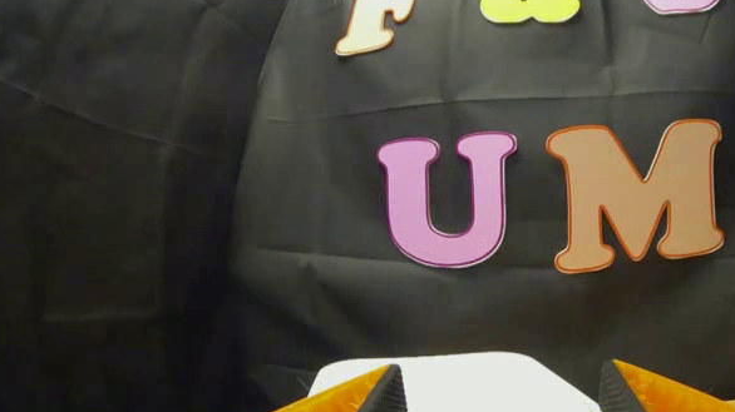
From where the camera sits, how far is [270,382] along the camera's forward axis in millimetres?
995

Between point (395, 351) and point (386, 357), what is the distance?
33 mm

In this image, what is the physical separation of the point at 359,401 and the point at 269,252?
878 mm

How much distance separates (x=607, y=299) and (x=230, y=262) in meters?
0.880

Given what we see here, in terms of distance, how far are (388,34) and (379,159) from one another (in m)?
0.347

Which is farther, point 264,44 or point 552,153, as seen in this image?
point 264,44

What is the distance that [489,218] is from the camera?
2.324 ft

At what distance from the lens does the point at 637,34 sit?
57.1 cm

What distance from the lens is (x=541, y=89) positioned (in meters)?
0.666

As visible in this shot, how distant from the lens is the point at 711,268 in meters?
0.501

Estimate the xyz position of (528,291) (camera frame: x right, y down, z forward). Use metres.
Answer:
(0.284, 0.183, 0.667)

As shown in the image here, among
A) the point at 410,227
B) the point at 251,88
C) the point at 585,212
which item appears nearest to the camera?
the point at 585,212

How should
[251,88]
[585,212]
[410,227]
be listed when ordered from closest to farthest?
[585,212]
[410,227]
[251,88]

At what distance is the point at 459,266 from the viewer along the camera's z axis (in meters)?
0.741

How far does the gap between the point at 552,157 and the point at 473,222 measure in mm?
203

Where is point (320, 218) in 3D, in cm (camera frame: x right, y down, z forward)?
(-11.0, 3.3, 91.2)

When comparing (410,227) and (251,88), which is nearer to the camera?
(410,227)

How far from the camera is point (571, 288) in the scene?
2.062 ft

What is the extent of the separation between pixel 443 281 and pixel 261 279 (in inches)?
19.01

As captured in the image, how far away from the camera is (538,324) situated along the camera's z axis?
663 millimetres

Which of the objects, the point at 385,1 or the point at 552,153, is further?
the point at 385,1

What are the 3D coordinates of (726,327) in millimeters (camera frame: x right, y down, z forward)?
(632, 289, 480)

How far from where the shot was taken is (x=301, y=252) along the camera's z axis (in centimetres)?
93.3
